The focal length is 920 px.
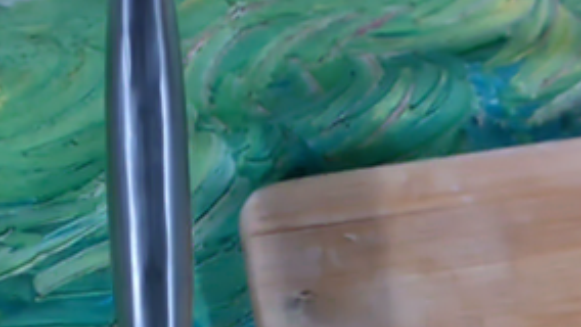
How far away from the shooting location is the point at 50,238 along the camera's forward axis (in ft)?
1.035

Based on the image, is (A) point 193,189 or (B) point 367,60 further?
(B) point 367,60

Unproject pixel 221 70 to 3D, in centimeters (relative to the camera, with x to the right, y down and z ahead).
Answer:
(-2.5, -3.4, 34.1)

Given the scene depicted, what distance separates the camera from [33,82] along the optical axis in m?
0.333

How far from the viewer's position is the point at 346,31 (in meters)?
0.351

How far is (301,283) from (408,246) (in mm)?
38

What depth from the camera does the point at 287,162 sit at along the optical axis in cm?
33.0

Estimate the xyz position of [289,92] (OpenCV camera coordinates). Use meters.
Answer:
(-0.001, -0.025, 0.340)

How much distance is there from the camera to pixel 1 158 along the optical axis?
323 mm

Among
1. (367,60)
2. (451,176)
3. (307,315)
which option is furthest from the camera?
(367,60)

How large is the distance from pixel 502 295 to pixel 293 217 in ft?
0.239

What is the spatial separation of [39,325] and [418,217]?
134mm

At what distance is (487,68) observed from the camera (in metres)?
0.349

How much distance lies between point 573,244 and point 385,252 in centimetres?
6.2

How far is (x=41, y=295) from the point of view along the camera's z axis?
0.310 m

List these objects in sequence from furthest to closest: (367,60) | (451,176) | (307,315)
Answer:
(367,60), (451,176), (307,315)

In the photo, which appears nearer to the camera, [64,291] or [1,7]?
[64,291]

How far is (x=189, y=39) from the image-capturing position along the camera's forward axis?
0.344 meters

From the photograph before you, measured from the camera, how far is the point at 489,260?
317 millimetres

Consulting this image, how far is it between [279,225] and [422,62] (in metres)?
0.084

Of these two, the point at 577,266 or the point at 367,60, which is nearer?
the point at 577,266

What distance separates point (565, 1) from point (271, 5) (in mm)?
107

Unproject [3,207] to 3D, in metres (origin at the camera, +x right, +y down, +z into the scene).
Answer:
(-0.101, 0.015, 0.317)
